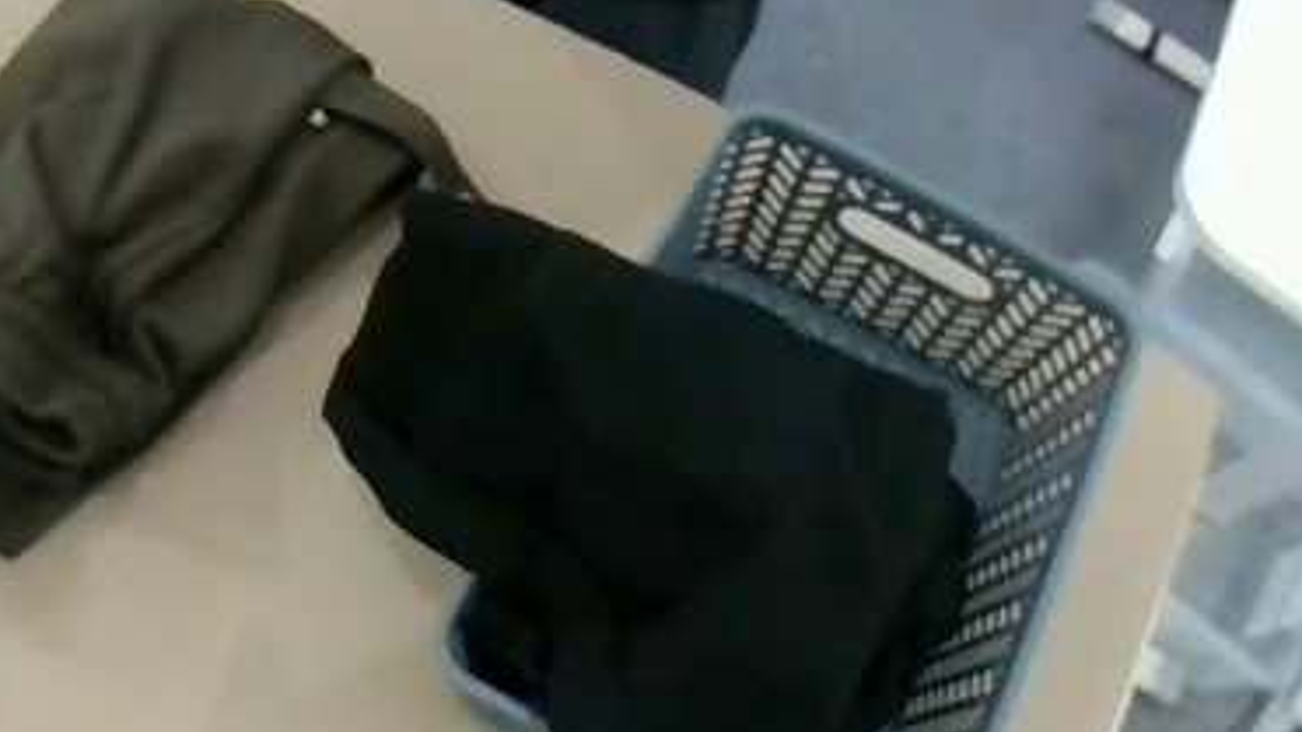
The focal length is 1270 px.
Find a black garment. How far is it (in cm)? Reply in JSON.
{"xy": [656, 534], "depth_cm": 44.3}
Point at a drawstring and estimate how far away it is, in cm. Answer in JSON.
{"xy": [397, 131], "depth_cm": 59.7}
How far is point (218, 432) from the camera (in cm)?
61.3
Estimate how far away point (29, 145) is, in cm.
56.2
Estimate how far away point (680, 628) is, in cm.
43.4
